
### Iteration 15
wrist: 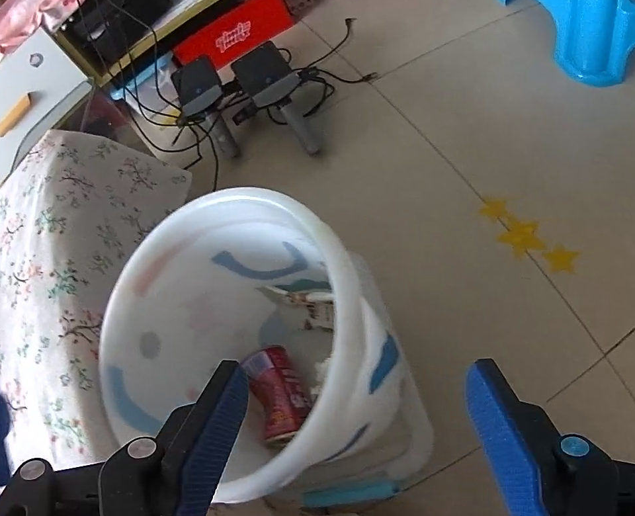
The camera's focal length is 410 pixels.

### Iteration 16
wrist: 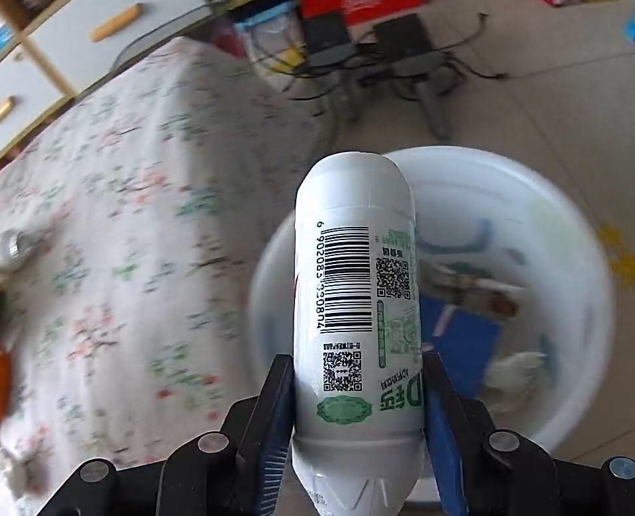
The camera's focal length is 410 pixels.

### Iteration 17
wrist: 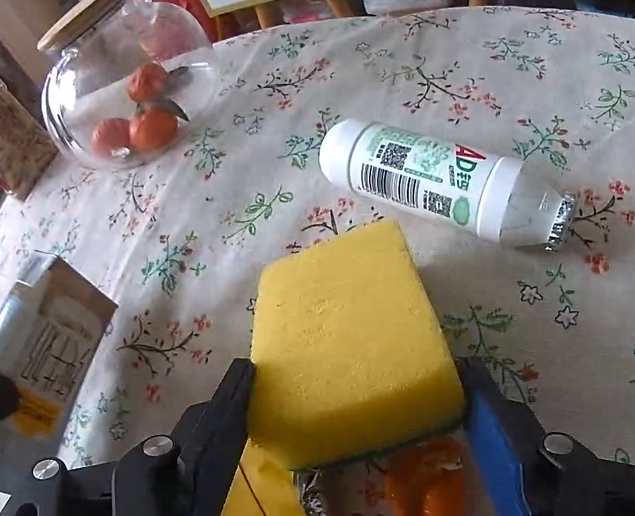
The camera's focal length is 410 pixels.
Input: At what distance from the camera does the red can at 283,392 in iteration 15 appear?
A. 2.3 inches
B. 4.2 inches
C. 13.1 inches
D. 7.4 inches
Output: C
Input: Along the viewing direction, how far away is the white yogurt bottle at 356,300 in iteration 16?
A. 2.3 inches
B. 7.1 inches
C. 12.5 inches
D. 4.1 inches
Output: D
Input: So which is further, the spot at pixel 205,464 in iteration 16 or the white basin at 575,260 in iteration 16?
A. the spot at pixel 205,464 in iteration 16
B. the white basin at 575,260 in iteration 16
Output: B
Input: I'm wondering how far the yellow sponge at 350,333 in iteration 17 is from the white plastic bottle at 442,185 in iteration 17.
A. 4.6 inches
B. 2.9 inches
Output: B
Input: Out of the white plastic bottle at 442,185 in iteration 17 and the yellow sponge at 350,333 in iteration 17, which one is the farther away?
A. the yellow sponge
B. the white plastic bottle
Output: B
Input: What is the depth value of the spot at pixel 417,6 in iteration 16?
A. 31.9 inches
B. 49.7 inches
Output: A
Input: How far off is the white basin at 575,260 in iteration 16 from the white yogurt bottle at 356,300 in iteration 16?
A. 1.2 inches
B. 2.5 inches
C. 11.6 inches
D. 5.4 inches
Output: D
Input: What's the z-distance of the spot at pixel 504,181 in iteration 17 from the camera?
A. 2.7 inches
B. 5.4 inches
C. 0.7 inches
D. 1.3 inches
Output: B
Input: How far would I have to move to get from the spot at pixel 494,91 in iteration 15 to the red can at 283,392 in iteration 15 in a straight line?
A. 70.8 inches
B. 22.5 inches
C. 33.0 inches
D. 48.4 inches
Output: B
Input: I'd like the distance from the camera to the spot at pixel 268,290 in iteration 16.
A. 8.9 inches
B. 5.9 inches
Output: A
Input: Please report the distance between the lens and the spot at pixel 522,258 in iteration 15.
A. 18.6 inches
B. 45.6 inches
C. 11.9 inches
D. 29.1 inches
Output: A
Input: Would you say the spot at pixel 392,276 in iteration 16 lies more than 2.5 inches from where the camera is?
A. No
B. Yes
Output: B
